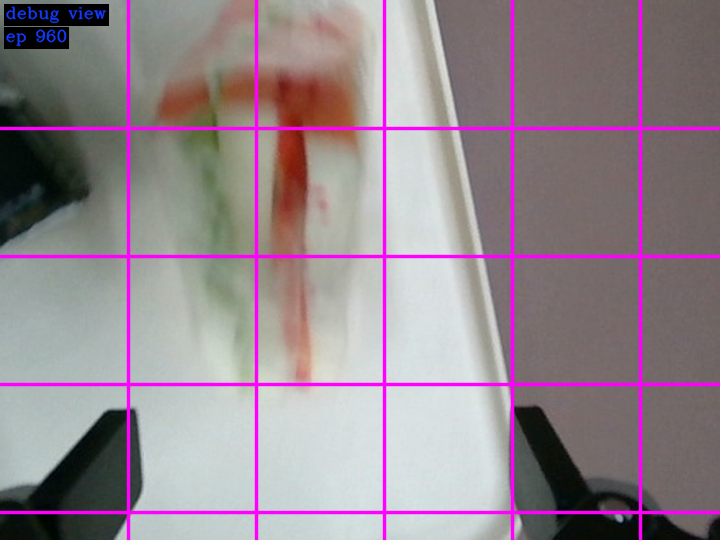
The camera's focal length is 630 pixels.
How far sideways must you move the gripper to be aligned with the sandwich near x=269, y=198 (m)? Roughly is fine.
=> Left by 0.02 m.
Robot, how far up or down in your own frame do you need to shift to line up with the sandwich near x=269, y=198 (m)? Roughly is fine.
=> Up by 0.05 m.
